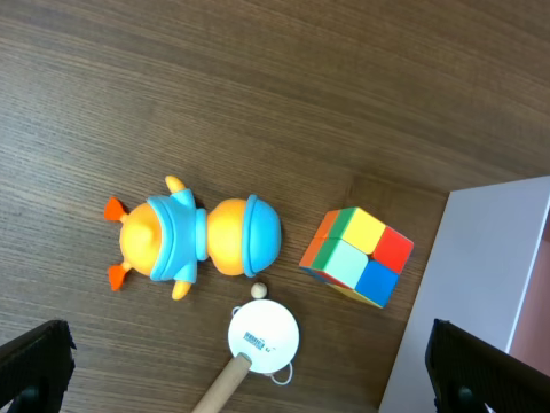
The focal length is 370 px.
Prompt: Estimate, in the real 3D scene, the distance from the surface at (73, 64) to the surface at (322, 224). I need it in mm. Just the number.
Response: 217

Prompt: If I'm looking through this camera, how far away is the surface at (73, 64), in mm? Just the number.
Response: 257

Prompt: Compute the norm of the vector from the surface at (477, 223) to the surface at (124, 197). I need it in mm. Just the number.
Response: 258

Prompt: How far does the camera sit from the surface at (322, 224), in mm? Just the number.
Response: 291

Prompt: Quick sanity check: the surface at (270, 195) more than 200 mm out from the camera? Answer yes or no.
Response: yes

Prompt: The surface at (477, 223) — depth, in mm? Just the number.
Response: 283

